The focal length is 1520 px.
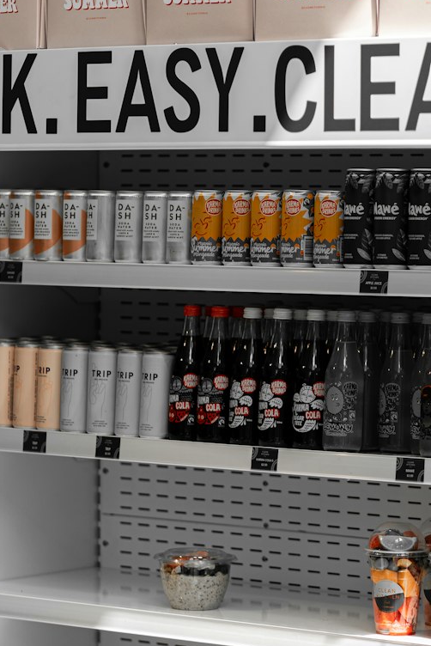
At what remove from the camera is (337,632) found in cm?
341

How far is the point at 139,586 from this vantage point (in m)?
4.01

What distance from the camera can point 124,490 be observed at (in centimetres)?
422

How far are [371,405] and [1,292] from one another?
108 centimetres

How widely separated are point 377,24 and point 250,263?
2.05ft

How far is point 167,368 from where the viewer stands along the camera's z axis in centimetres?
364

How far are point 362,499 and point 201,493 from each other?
19.1 inches

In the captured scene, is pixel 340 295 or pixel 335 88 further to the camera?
pixel 340 295

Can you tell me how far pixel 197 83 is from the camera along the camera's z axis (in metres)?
3.31

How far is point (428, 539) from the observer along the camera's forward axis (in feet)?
11.5

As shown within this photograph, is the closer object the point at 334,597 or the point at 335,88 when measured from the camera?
the point at 335,88

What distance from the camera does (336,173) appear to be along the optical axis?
3817mm

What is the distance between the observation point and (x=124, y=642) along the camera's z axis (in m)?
4.27

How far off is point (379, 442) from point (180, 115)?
0.85 m

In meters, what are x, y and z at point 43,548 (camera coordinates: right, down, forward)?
(-0.46, 0.61, 4.09)

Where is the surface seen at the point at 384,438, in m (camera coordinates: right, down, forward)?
(0.37, 0.26, 3.36)

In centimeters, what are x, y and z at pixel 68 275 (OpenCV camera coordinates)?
(-35, -11, 363)

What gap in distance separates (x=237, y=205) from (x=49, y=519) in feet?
3.78

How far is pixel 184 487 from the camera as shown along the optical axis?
4.11 meters

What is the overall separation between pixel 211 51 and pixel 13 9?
1.88 feet
